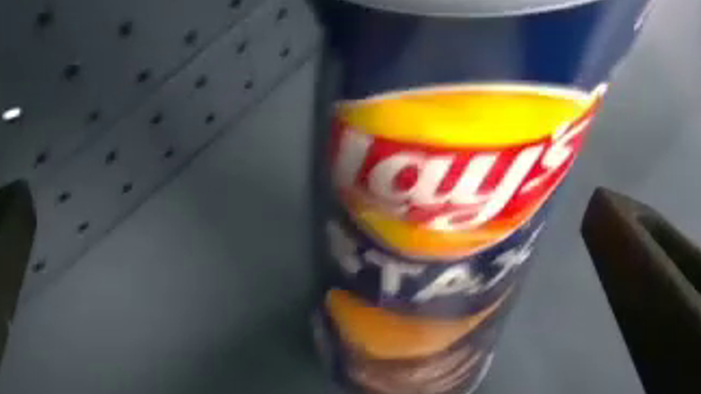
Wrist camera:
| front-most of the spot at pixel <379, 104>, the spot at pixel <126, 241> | The spot at pixel <379, 104>. |
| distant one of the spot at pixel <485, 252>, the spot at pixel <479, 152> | The spot at pixel <485, 252>. |
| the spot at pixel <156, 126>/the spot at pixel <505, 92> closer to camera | The spot at pixel <505, 92>. |
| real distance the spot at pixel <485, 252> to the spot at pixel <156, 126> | 7.5 in. |
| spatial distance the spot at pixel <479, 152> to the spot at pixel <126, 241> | 8.5 in. |
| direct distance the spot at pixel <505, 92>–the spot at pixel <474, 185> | 1.0 in. |
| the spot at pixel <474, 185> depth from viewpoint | 5.4 in. |
